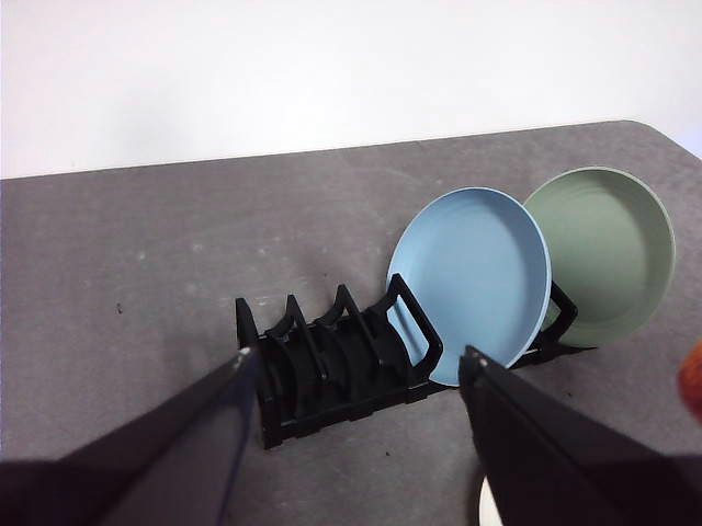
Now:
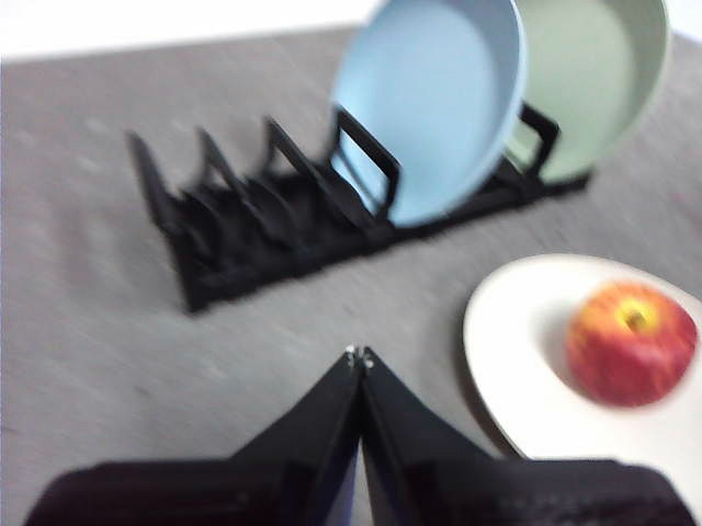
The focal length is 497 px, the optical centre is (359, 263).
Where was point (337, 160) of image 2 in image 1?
[391, 310]
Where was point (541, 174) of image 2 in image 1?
[560, 340]
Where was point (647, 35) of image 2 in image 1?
[656, 247]
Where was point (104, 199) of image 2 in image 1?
[204, 326]
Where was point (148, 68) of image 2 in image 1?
[237, 185]
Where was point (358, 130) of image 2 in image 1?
[410, 300]
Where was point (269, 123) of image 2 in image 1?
[340, 287]
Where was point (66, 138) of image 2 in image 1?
[173, 259]
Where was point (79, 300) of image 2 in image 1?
hidden
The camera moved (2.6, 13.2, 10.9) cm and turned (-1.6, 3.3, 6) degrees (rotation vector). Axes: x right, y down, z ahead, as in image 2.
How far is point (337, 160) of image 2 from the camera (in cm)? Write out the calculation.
Match in image 1: (391, 310)
Lens distortion: small
With the camera's turn undone = (391, 310) rotated by (1.6, -3.3, -6) degrees = (366, 294)
Parallax in y = 294 − 160 = 134 px
Pixels from centre = 294 − 263 = 31 px
Depth = (focal length × move down − pixels from centre × move ahead) ÷ parallax = (497 × 13.2 − 31 × 10.9) ÷ 134 = (6560.4 − 337.9) ÷ 134 = 6222.5 ÷ 134 = 46.4 cm
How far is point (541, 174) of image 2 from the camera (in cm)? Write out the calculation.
Match in image 1: (560, 340)
Lens distortion: small
With the camera's turn undone = (560, 340) rotated by (1.6, -3.3, -6) degrees = (533, 305)
Parallax in y = 305 − 174 = 131 px
Pixels from centre = 305 − 263 = 42 px
Depth = (focal length × move down − pixels from centre × move ahead) ÷ parallax = (497 × 13.2 − 42 × 10.9) ÷ 131 = (6560.4 − 457.8) ÷ 131 = 6102.6 ÷ 131 = 46.6 cm
